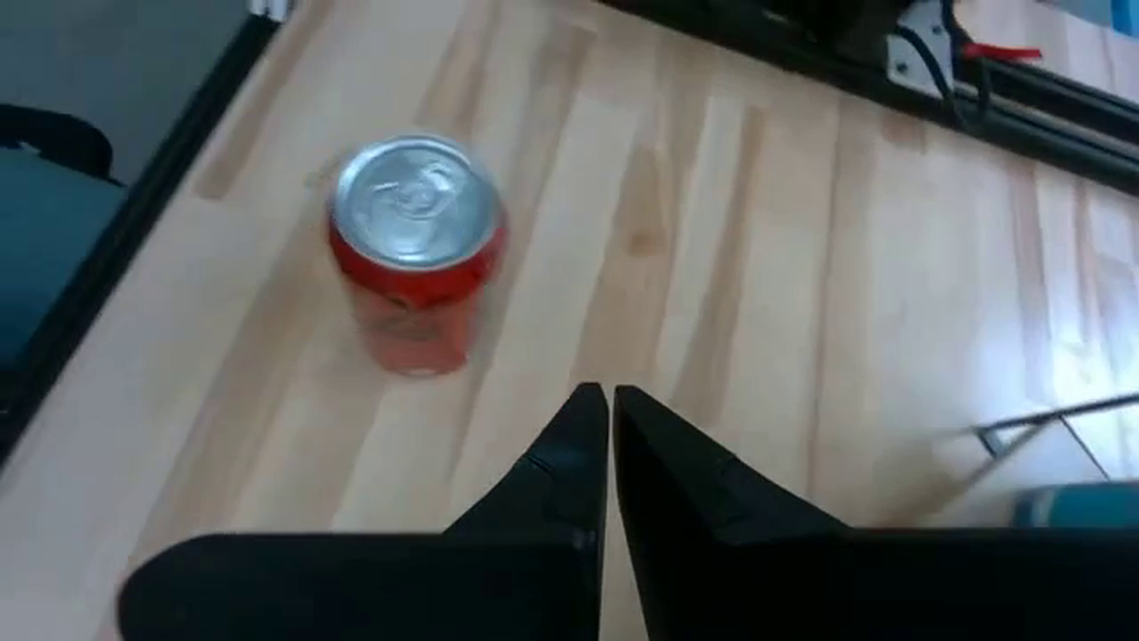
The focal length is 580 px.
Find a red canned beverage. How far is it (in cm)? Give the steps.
Pixel: (417, 221)
Edge pixels: (346, 278), (504, 229)
Size in pixels = sqrt((504 - 346)^2 + (278 - 229)^2) = 165 px
Real size ≈ 5.6 cm
Distance = focal length * real size / size in pixels = 580 * 5.6 / 165 = 19.7 cm
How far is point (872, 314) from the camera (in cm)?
36.4
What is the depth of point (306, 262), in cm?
30.6
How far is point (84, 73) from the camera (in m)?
1.138
